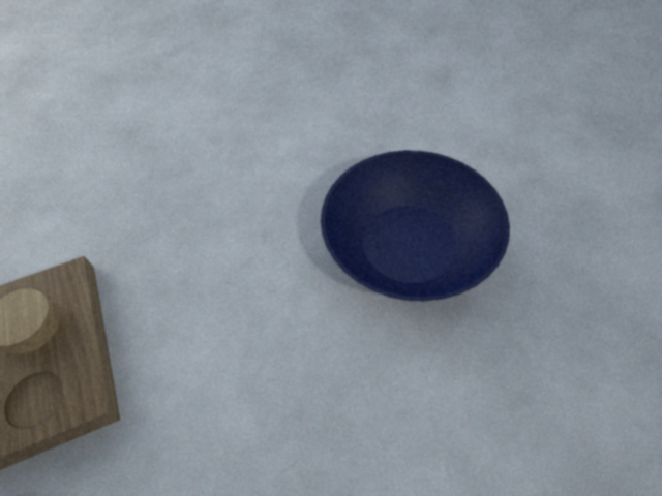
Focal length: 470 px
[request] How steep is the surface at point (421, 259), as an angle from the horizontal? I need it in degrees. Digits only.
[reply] 0
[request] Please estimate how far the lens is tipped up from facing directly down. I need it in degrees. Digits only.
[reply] 33
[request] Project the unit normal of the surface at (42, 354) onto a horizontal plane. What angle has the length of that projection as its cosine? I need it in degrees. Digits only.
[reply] 90
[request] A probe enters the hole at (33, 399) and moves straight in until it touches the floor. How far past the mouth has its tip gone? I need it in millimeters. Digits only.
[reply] 4
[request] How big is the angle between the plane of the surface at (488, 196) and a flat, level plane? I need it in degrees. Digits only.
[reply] 62
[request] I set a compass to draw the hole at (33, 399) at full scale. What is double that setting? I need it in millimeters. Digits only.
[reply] 35
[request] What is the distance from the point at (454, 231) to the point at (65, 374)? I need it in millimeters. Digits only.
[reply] 283
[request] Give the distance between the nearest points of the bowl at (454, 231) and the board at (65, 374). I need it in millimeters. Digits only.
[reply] 162
